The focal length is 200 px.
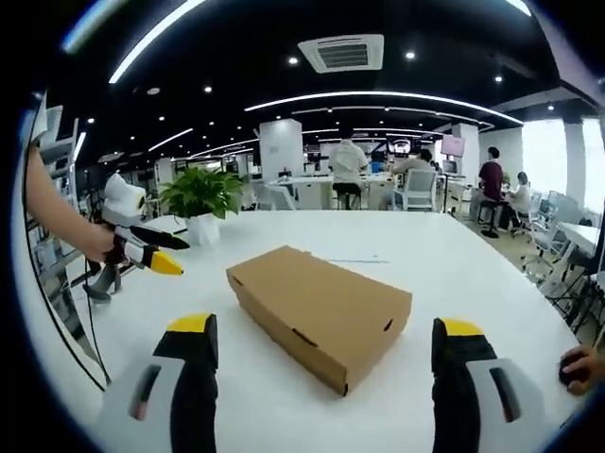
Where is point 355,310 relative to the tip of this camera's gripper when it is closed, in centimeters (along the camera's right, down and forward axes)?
(3.6, 4.7, 10.8)

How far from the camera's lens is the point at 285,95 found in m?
3.639

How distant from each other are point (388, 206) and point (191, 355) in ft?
9.953

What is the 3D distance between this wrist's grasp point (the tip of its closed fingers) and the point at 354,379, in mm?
138

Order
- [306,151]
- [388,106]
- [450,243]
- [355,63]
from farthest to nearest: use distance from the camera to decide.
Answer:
[306,151] → [388,106] → [355,63] → [450,243]

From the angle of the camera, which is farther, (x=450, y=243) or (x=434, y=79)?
(x=434, y=79)

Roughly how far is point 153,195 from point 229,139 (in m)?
3.040

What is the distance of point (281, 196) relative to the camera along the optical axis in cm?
124.6

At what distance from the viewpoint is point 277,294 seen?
0.278 meters

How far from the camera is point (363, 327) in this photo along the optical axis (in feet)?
0.679

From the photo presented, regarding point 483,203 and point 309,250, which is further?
point 483,203

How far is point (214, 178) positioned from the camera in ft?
2.270

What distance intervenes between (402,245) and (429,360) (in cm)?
45.4

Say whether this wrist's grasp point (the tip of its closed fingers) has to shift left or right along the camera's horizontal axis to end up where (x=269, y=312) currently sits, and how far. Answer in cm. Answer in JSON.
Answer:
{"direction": "left", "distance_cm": 7.5}

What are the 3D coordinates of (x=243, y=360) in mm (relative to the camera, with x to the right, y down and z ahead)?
(-118, 205, 250)

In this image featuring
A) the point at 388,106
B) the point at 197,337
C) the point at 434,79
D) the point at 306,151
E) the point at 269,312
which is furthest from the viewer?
the point at 306,151

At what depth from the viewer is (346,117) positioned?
5.590 m

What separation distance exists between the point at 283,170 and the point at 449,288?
578.0 centimetres

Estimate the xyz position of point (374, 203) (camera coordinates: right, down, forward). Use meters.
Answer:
(0.914, -0.441, 3.124)

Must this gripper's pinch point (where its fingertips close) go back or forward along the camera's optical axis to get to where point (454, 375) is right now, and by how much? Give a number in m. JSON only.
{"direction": "back", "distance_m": 0.080}

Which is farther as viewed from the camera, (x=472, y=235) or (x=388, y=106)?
(x=388, y=106)

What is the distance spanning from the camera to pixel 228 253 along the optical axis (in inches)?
25.39

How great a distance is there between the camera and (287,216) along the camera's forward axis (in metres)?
1.081

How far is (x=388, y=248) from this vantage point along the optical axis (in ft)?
2.047

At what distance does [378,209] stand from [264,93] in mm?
3376

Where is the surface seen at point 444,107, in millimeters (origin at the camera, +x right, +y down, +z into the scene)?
(3372, -3303, 3754)

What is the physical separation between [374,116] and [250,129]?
396.8 cm
